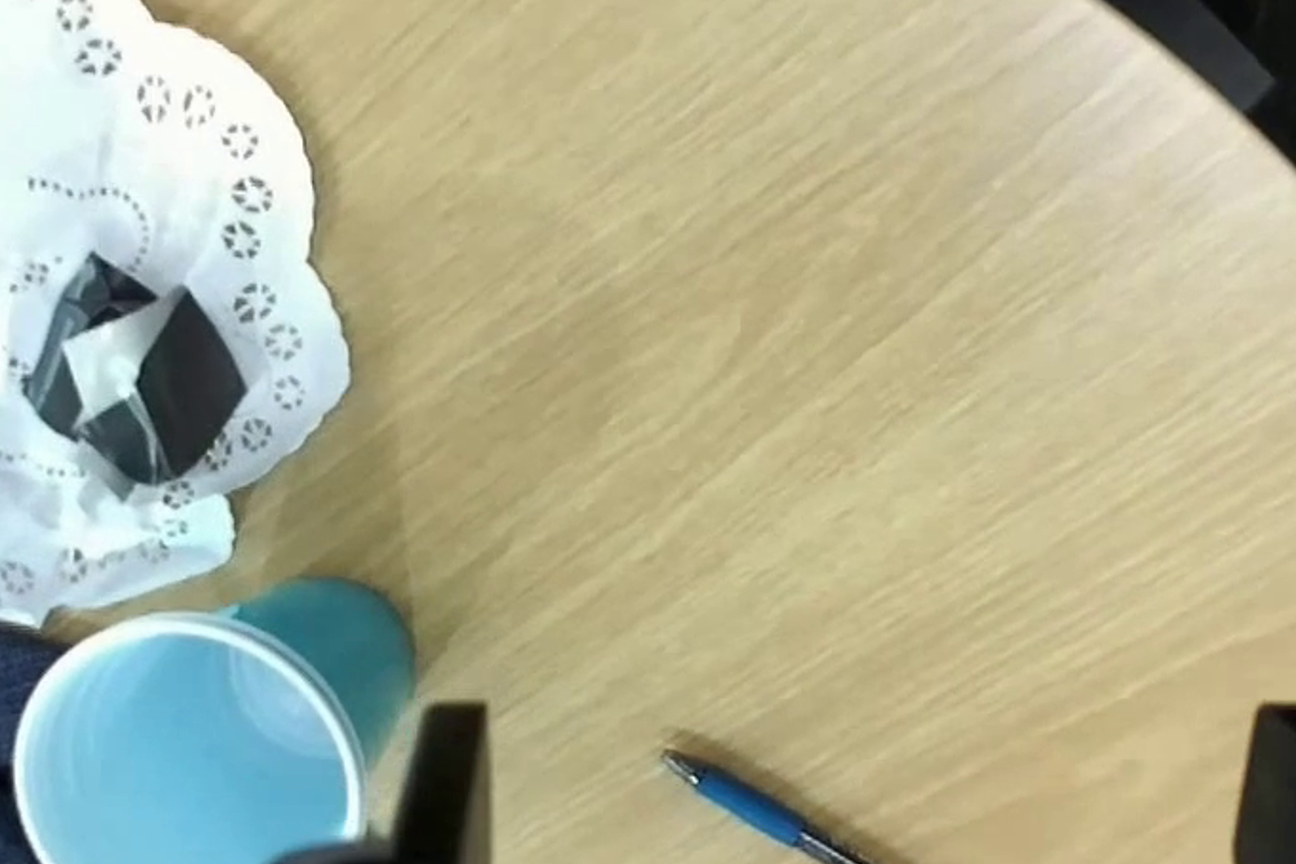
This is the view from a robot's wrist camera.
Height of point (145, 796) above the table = 0.076 m.
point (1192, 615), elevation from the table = 0.000 m.
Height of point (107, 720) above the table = 0.082 m.
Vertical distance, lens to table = 0.455 m.
